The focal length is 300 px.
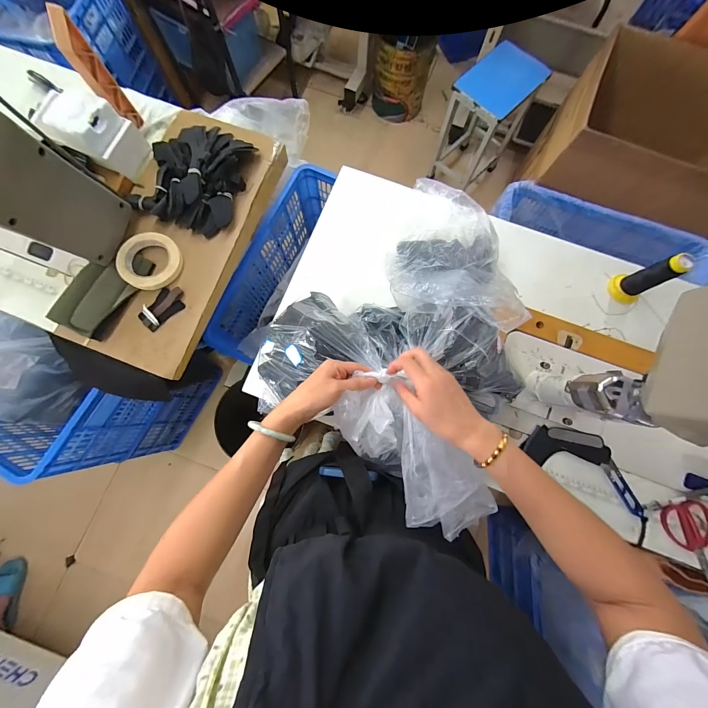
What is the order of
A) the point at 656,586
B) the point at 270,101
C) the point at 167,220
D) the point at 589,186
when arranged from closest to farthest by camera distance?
the point at 656,586 < the point at 167,220 < the point at 270,101 < the point at 589,186

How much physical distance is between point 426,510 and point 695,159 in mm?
1792

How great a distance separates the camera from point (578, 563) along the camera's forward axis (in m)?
0.311

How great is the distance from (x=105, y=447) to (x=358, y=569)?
0.959 metres

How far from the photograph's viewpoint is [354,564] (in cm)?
22.9

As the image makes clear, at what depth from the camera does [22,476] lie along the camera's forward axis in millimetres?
663

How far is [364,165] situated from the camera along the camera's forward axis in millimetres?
1439

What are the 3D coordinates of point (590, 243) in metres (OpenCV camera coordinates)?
(0.732, -0.343, 0.922)

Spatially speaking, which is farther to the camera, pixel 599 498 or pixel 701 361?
pixel 599 498

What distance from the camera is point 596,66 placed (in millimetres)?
1008

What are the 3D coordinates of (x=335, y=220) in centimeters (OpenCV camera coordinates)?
(-3.9, -28.1, 62.5)

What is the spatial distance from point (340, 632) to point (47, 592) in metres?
1.581

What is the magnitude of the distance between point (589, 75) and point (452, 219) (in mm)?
1074

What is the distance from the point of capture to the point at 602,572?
29.9 cm

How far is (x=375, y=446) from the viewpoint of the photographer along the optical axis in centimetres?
38.0

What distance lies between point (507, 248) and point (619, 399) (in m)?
0.448

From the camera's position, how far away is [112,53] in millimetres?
1061

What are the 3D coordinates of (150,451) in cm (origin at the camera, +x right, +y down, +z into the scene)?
(-72.7, 34.9, 106.2)

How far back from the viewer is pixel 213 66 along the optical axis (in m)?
1.111

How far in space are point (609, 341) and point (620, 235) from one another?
54.0 centimetres

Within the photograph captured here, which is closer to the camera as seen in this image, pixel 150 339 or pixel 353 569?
pixel 353 569

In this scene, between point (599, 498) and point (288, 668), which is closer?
point (288, 668)

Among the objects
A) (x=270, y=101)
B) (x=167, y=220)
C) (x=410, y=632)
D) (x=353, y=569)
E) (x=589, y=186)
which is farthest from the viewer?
(x=589, y=186)
